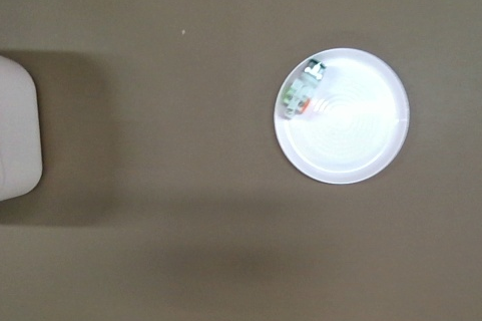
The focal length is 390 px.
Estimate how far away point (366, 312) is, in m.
0.598
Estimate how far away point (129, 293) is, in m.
0.611
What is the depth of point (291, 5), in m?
0.539
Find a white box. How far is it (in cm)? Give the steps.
Location: (8, 136)
Endpoints: (9, 59), (9, 198)
Apparent size = 198 - 59 = 139 px
Physical size: about 18.4 cm
Distance from the camera = focal length * physical size / apparent size = 390 * 18.4 / 139 = 51.6 cm
